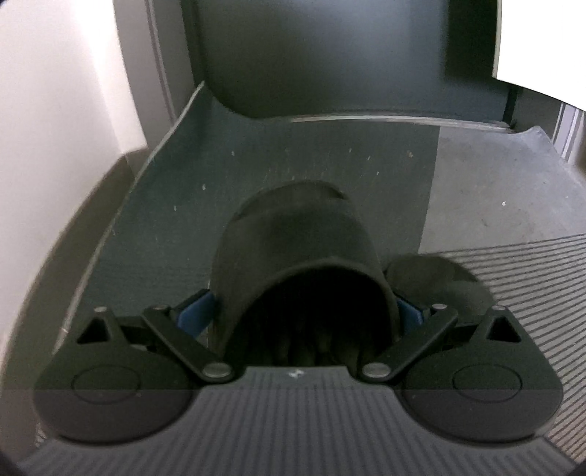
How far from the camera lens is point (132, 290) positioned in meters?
0.243

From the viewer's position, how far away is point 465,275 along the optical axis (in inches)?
8.76

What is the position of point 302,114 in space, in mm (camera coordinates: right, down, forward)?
(8, -262, 568)

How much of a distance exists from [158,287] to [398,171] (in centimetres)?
34.4

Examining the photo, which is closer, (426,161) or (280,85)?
(426,161)

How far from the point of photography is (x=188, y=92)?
420 mm

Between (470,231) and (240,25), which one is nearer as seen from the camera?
(470,231)

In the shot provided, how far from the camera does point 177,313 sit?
8.7 centimetres

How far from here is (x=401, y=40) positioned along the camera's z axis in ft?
1.482

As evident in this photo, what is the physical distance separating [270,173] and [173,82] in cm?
22.7

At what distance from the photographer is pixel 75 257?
26.3cm

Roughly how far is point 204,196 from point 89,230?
179 mm

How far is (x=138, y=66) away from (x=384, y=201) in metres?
0.416

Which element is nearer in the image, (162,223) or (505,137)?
(162,223)

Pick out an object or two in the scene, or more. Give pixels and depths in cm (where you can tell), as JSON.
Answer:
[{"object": "ribbed grey floor strip", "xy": [531, 293]}, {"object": "black slide sandal", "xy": [297, 249]}, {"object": "dark door", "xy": [330, 55], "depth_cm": 48.3}]

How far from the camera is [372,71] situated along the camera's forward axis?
0.504m

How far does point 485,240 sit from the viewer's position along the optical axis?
0.261 m

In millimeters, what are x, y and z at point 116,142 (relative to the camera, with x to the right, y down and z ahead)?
(-317, -155, 377)
